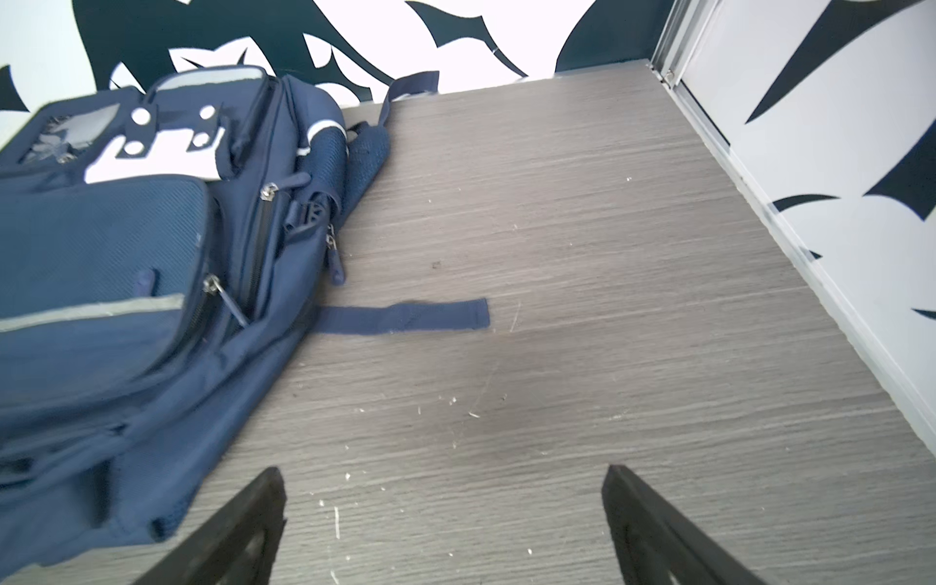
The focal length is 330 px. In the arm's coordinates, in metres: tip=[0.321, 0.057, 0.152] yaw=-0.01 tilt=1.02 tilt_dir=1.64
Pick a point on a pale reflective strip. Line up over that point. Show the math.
Pale reflective strip: at (147, 303)
Going straight down, the gripper lands at: (474, 495)
Offset right in the picture ≈ -0.204 m
Offset up in the picture ≈ 0.103 m
Picture right, in the arm's axes = (cos(yaw), sin(yaw)) = (cos(-0.01), sin(-0.01)) = (1.000, -0.010)
Picture up, in the arm's axes = (-sin(yaw), cos(yaw)) = (0.010, 1.000)
Move = offset right × picture right + offset up × picture up = -0.204 × (1.000, -0.010) + 0.103 × (0.010, 1.000) = (-0.203, 0.105) m
New position = tip + move = (0.321, 0.057) + (-0.203, 0.105) = (0.118, 0.162) m
Distance to move = √((-0.203)² + 0.105²) = 0.229 m
Lined up to begin with (within 0.02 m)? 0.229 ≥ 0.02, so no
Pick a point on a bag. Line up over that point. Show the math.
Bag: at (180, 198)
Going straight down, the gripper lands at: (474, 495)
Offset right in the picture ≈ -0.206 m
Offset up in the picture ≈ 0.182 m
Picture right, in the arm's axes = (cos(yaw), sin(yaw)) = (cos(-0.01), sin(-0.01)) = (1.000, -0.010)
Picture up, in the arm's axes = (-sin(yaw), cos(yaw)) = (0.010, 1.000)
Move = offset right × picture right + offset up × picture up = -0.206 × (1.000, -0.010) + 0.182 × (0.010, 1.000) = (-0.204, 0.184) m
New position = tip + move = (0.321, 0.057) + (-0.204, 0.184) = (0.117, 0.241) m
Distance to move = √((-0.204)² + 0.184²) = 0.275 m
Lined up to begin with (within 0.02 m)? 0.275 ≥ 0.02, so no
